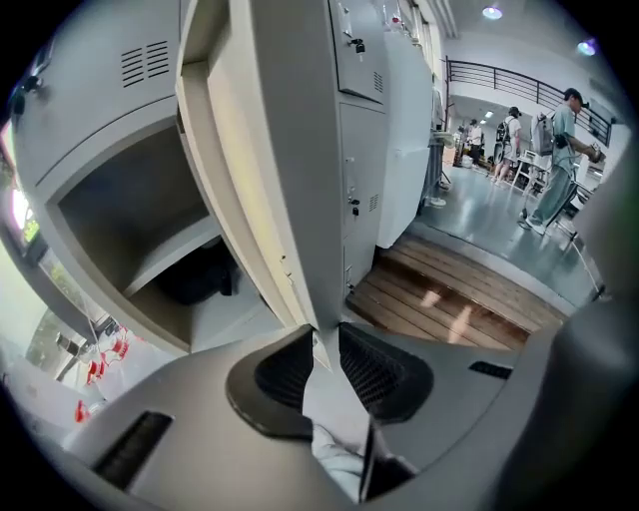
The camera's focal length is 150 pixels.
The wooden boards near column 450, row 298 are at a depth of 65.2 centimeters.
The camera's distance to the bottom locker door near column 360, row 184 comes out to 47.7 centimeters.
In this image, the depth of the spot at column 347, row 280 is roughly 73.6 centimeters.
Looking at the spot at column 348, row 189 and the spot at column 345, row 120, the camera sits closer to the spot at column 345, row 120.
In camera coordinates, the spot at column 379, row 140 has a depth of 44.5 centimeters.
